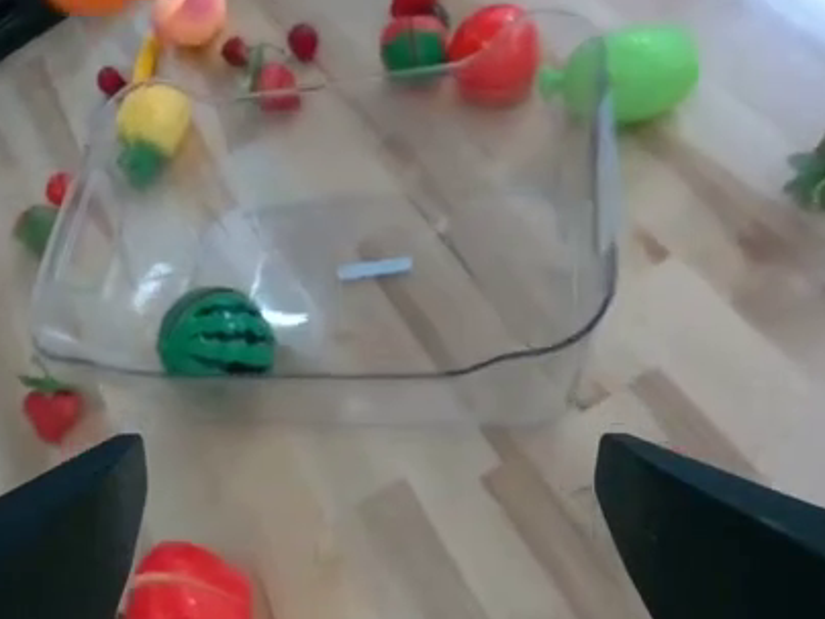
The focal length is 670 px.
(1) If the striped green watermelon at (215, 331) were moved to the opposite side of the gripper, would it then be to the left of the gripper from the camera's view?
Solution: no
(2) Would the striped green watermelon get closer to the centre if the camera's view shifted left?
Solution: yes
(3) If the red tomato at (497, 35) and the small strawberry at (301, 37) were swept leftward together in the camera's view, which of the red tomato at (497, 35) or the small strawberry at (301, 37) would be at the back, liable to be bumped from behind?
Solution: the red tomato
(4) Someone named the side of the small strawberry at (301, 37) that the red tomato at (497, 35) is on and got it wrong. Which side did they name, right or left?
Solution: left
